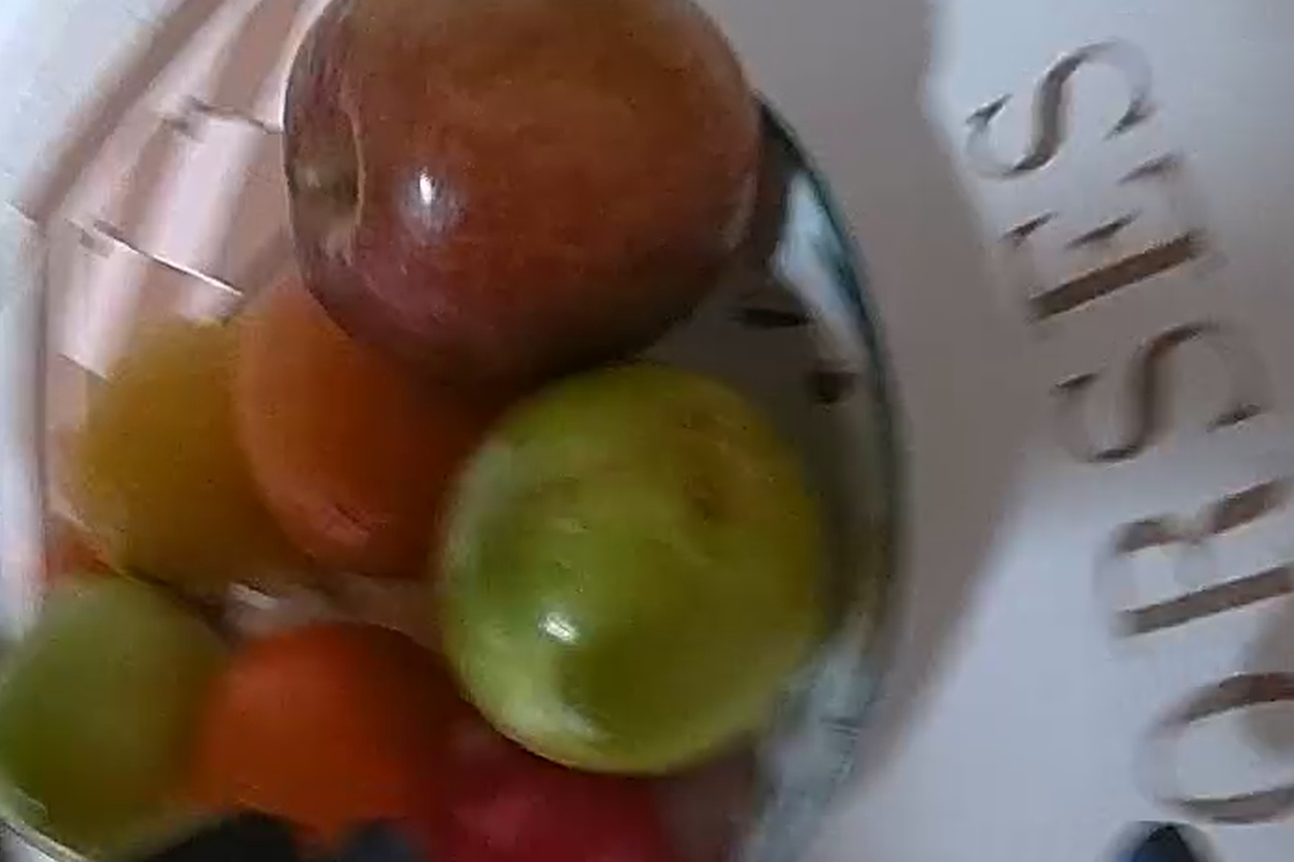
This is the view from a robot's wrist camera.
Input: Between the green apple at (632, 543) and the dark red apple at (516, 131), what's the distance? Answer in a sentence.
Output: The segment joining the green apple at (632, 543) and the dark red apple at (516, 131) has a length of 2.0 in.
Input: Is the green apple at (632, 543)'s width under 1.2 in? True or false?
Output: false
